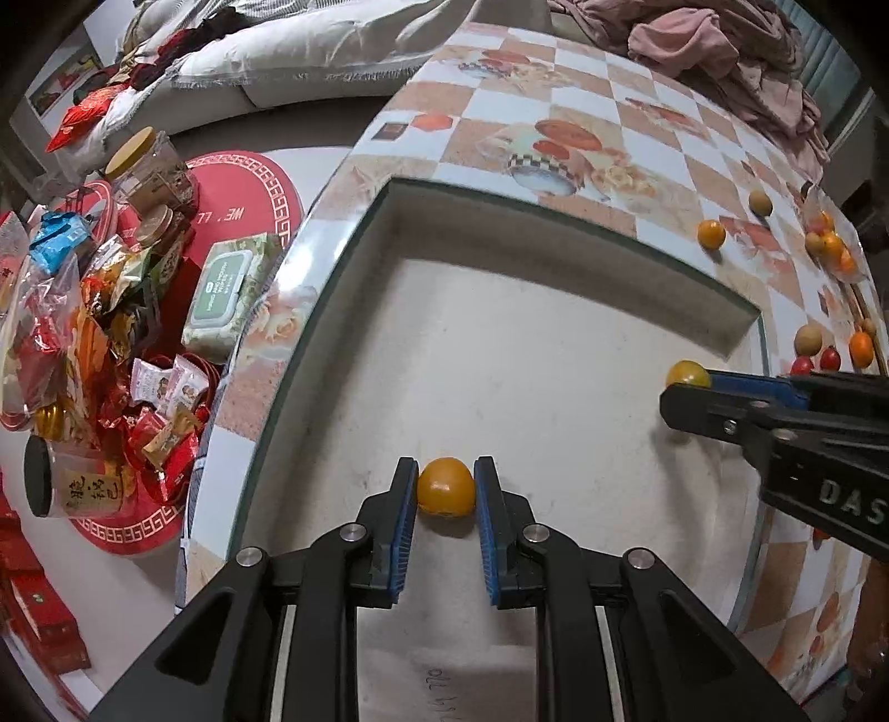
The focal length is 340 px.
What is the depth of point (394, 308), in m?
0.155
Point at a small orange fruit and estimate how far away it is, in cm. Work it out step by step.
Location: (446, 487)
Endpoints: (446, 457), (446, 517)
Size in pixels = 517 - 457 = 60 px
Physical size ≈ 2.1 cm
Distance from the camera = focal length * physical size / size in pixels = 340 * 2.1 / 60 = 11.9 cm
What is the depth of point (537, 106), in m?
0.213
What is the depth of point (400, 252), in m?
0.164
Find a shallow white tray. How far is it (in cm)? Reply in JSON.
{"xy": [556, 356], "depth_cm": 14.9}
